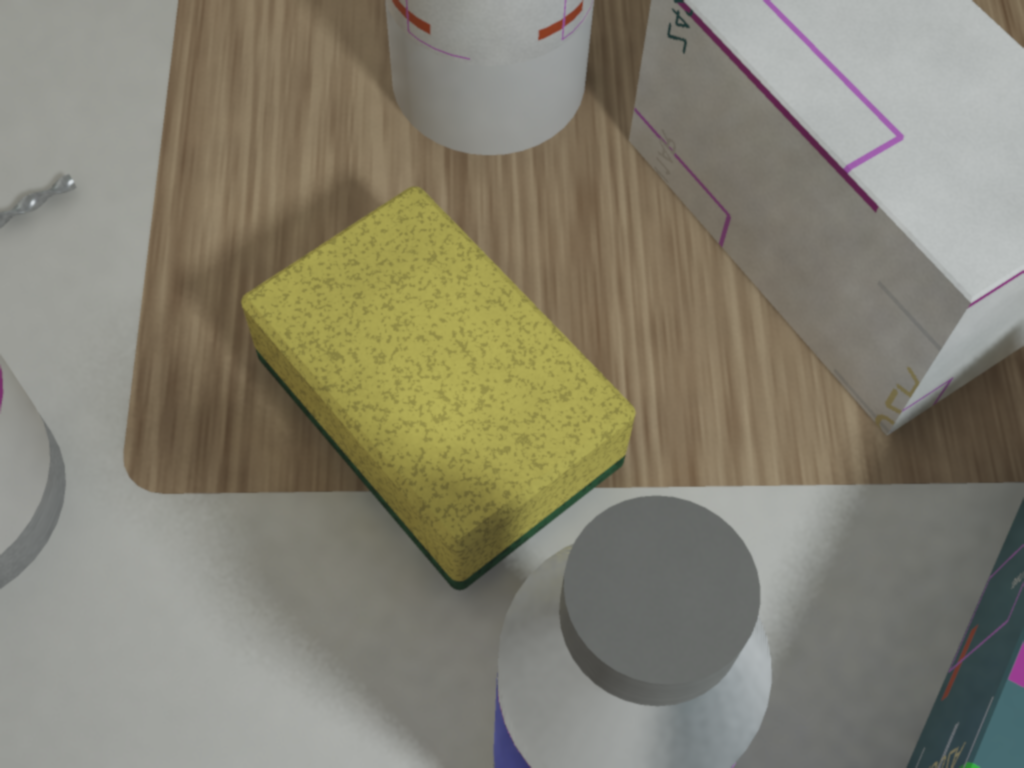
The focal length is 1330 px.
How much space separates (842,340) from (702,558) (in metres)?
0.165

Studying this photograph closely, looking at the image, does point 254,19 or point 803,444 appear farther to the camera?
point 254,19

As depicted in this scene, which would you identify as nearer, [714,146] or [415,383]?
[415,383]

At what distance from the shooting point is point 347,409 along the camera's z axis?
325 millimetres

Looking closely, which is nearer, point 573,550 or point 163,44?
point 573,550

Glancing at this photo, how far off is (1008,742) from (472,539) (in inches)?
4.83

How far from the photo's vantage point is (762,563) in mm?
343

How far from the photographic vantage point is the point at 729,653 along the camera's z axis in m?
0.198

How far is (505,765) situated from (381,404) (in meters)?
0.096

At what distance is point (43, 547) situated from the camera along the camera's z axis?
1.117 ft

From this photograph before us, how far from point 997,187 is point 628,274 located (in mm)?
108

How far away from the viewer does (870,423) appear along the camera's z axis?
0.362m

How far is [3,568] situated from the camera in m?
0.329

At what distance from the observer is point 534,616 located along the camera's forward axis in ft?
0.748

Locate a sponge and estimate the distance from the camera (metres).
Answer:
[439, 384], 0.329 metres

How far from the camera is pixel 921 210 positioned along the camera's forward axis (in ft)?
1.011

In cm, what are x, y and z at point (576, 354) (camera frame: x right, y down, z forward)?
(1.6, -0.7, 33.4)

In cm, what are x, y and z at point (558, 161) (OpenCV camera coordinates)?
(1.4, -6.7, 40.0)
